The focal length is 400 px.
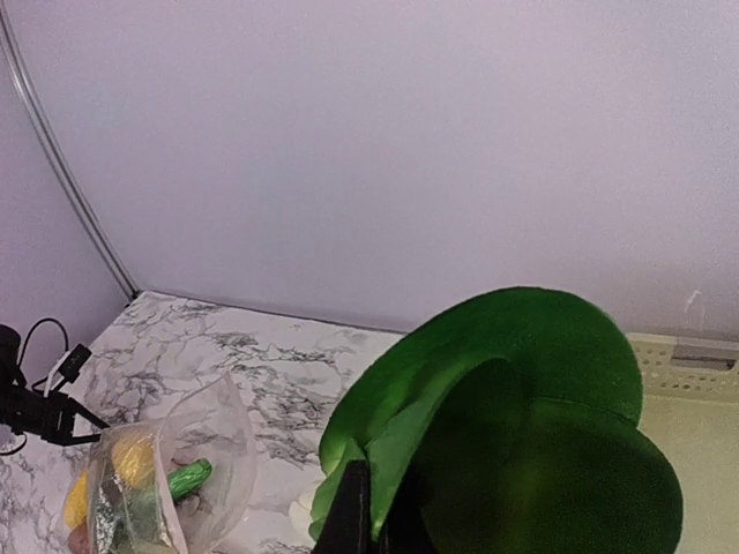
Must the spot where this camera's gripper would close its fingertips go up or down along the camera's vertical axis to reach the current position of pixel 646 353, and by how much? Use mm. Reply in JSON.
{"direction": "down", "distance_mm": 27}

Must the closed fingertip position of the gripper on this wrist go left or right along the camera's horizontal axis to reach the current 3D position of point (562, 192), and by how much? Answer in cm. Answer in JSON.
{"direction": "right", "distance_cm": 19.4}

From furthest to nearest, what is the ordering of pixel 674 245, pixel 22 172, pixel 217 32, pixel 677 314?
1. pixel 22 172
2. pixel 217 32
3. pixel 677 314
4. pixel 674 245

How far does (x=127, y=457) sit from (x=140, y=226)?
512 millimetres

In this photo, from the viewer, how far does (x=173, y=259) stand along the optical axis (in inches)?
28.37

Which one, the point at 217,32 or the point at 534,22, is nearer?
the point at 534,22

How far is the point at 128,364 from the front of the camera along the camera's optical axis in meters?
0.640

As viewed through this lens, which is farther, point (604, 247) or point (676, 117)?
point (604, 247)

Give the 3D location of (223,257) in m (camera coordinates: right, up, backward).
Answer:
(-0.228, 0.027, -0.639)

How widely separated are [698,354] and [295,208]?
1.631ft

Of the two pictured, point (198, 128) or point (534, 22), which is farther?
point (198, 128)

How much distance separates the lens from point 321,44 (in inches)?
13.90

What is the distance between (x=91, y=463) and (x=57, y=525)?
0.173m

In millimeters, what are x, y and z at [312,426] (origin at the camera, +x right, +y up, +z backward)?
(-57, -182, -452)

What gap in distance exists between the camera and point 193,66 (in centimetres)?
43.0

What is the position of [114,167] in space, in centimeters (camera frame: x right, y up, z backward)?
(-46.1, 20.0, -63.5)

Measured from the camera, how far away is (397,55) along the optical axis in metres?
0.332

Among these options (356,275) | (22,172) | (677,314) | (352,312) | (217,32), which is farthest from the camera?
(22,172)

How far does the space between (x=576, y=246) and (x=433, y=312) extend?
20.5cm

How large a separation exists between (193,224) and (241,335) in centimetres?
20.2

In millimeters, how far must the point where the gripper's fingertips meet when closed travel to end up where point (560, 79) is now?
334

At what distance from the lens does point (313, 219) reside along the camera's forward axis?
1.652 ft

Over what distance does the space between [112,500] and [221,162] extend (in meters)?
0.441

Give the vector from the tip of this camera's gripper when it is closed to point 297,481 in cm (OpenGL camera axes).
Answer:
(-7.0, -17.6, -30.0)

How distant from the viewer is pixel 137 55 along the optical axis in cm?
45.2

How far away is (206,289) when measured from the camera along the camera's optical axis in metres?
0.729

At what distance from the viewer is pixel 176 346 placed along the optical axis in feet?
2.121
